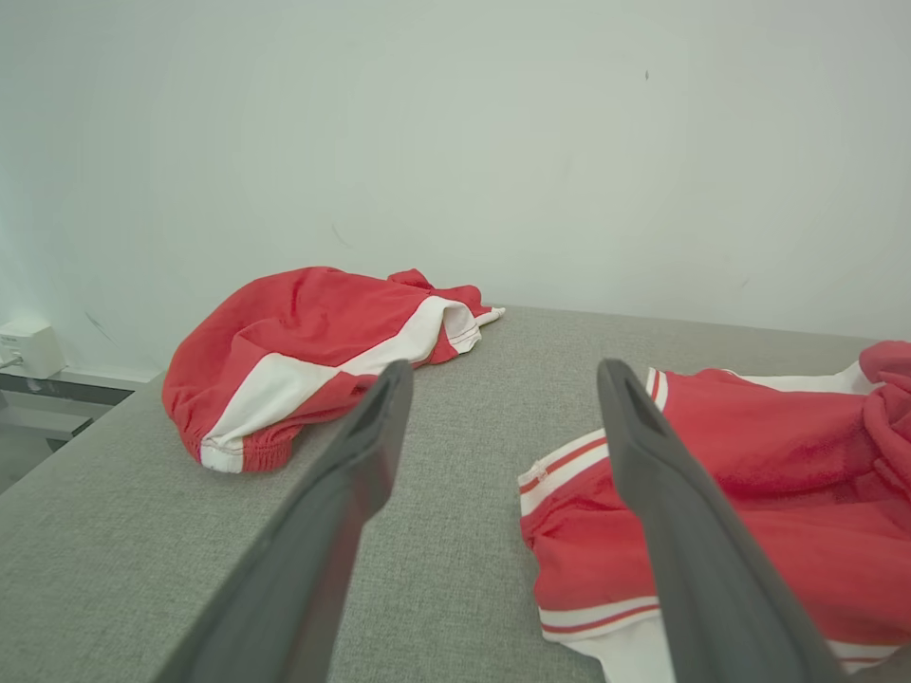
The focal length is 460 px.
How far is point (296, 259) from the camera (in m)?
0.684
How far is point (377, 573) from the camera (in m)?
0.218
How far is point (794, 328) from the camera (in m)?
0.660
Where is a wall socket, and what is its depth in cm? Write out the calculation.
Pixel: (29, 347)
Endpoints: (16, 319), (41, 378)
Size in pixels = sqrt((41 - 16)^2 + (378 - 319)^2) = 64 px
Real size ≈ 10.9 cm
Depth = focal length * real size / size in pixels = 460 * 10.9 / 64 = 78.3 cm
